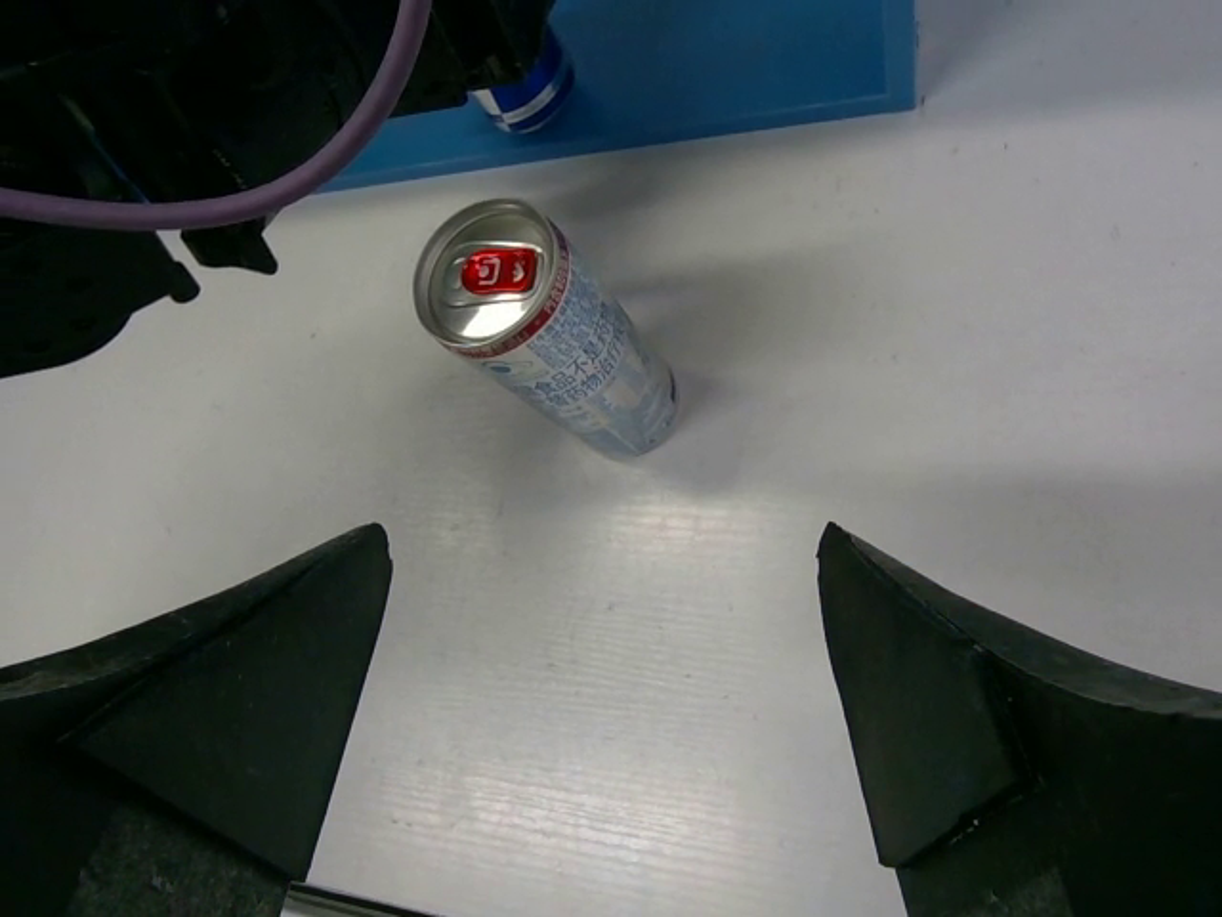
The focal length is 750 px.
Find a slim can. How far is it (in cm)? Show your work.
Location: (510, 300)
Edges: (510, 388), (593, 278)
Apparent size = sqrt((593 - 510)^2 + (388 - 278)^2) = 138 px
Actual size: about 4.5 cm
Depth = focal length * actual size / apparent size = 750 * 4.5 / 138 = 24.5 cm
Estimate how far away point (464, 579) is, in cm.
35.9
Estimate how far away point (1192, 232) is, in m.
0.287
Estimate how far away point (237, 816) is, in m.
0.094
